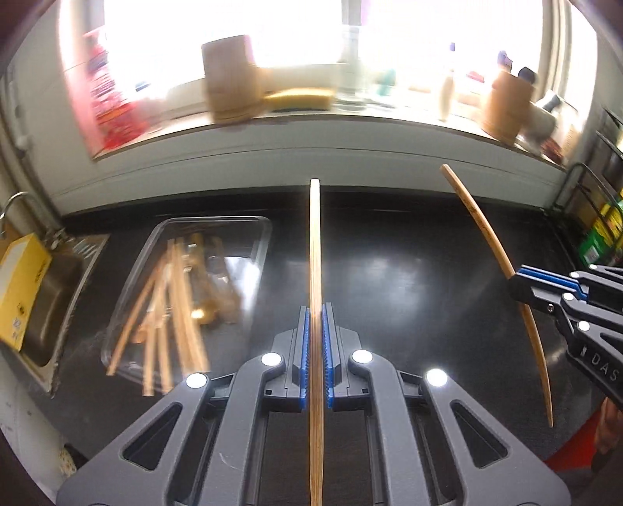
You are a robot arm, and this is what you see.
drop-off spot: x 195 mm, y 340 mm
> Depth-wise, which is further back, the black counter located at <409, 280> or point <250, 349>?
the black counter located at <409, 280>
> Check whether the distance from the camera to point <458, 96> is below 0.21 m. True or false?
false
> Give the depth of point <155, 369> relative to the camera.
0.232 m
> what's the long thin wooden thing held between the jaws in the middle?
it looks like a wooden chopstick.
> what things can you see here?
chopsticks, a clear tray, grippers, a sink, bottles, a yellow box
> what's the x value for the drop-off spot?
195 mm
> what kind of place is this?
a kitchen, by a window
